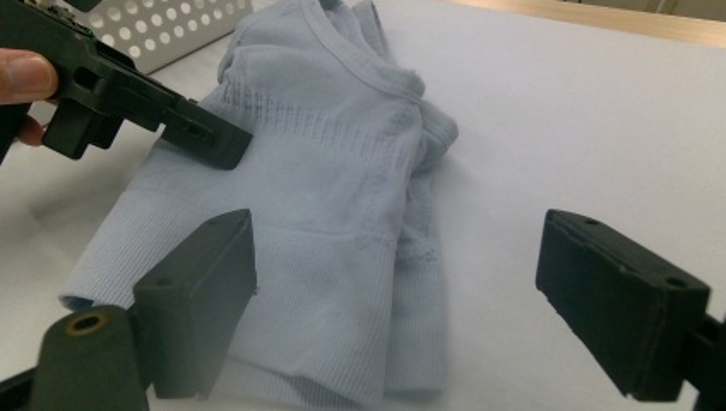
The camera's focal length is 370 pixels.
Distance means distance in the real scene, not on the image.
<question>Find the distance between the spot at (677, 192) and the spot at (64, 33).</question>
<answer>About 29.0 centimeters, straight-line.</answer>
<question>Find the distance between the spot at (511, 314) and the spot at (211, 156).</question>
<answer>About 15.7 centimeters, straight-line.</answer>
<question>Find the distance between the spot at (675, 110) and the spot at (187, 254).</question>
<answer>About 28.4 centimeters, straight-line.</answer>
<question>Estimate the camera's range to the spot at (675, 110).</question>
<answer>Looks like 22.9 centimeters.</answer>
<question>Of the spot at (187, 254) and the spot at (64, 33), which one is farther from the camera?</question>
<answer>The spot at (64, 33) lies farther out.</answer>
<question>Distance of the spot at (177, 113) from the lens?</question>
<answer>The spot at (177, 113) sits about 17.3 centimeters away.</answer>
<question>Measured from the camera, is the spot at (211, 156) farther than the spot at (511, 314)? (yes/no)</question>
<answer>Yes.</answer>
